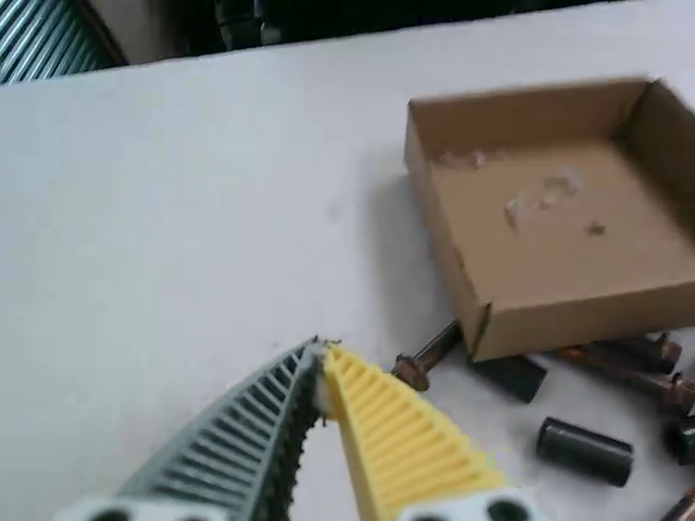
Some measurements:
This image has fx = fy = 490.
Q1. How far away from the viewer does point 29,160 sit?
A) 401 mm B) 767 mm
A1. A)

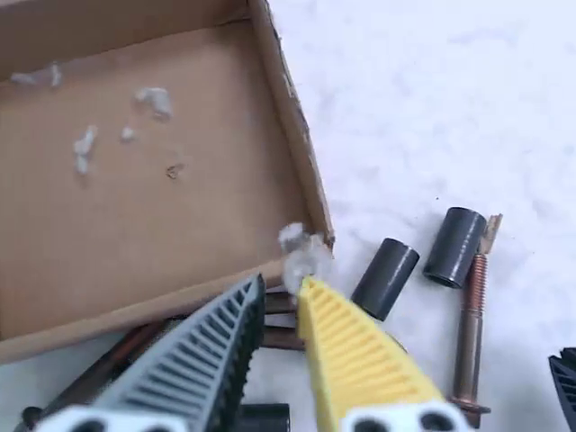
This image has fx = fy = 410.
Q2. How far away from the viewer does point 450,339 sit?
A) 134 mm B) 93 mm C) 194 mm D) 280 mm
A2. C)

